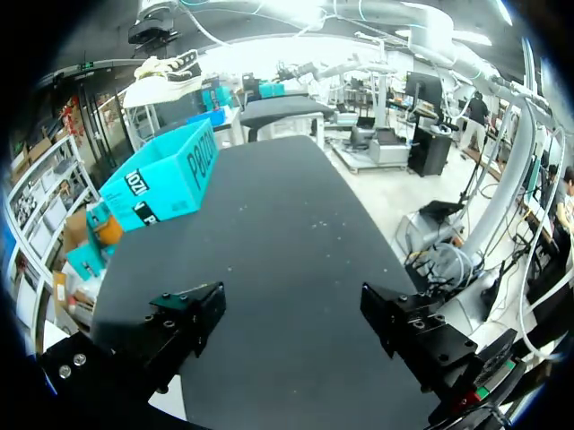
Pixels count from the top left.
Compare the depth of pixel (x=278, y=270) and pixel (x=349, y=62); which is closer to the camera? Pixel (x=278, y=270) is closest.
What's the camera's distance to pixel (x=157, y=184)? Pixel (x=157, y=184) sits about 354 millimetres away.
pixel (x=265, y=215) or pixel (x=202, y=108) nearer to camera Pixel (x=265, y=215) is in front.
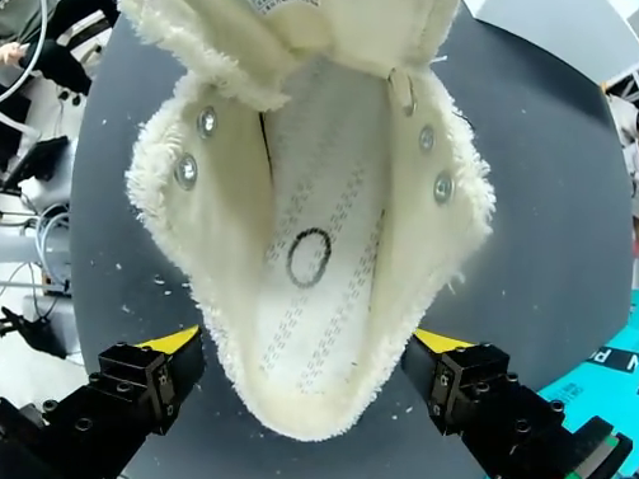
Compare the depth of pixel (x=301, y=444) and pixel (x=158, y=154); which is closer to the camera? Pixel (x=158, y=154) is closest.
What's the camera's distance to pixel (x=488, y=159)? Pixel (x=488, y=159) sits about 164 millimetres away.
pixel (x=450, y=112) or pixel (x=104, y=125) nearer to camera Pixel (x=450, y=112) is in front.
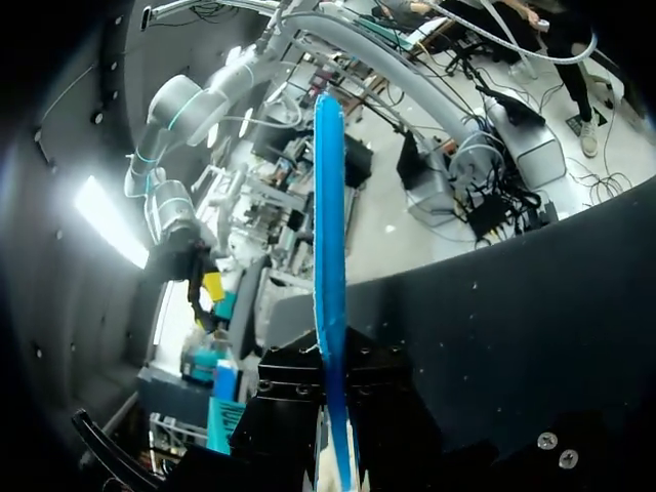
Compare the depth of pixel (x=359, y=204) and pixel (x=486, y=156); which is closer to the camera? Pixel (x=486, y=156) is closest.
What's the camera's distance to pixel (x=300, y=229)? Pixel (x=300, y=229) sits about 2404 millimetres away.
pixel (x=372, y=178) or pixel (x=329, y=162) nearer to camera Pixel (x=329, y=162) is in front.
